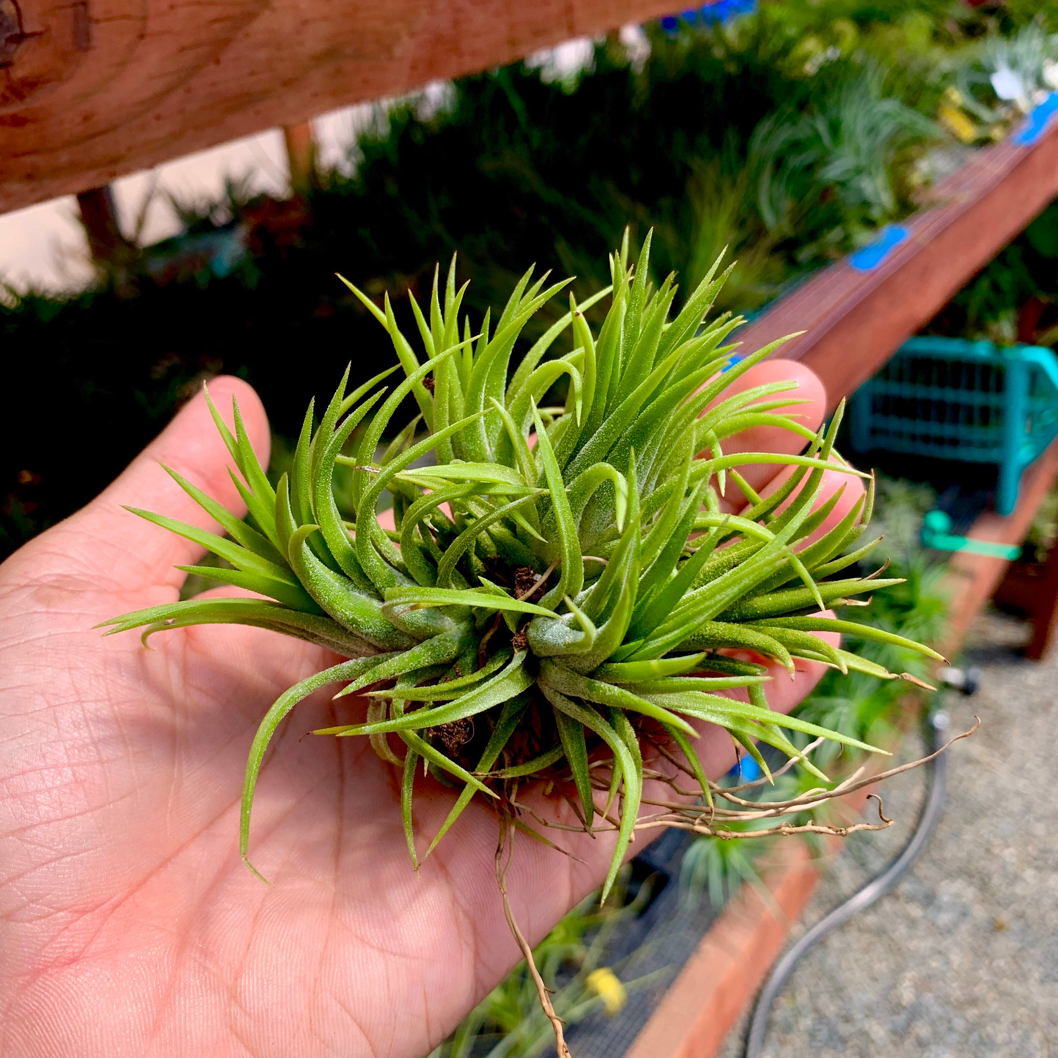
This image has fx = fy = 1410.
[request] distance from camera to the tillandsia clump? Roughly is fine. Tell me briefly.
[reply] The distance between the lens and the tillandsia clump is 220mm.
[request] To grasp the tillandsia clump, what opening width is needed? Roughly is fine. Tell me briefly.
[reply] For the tillandsia clump, the width is 115mm.
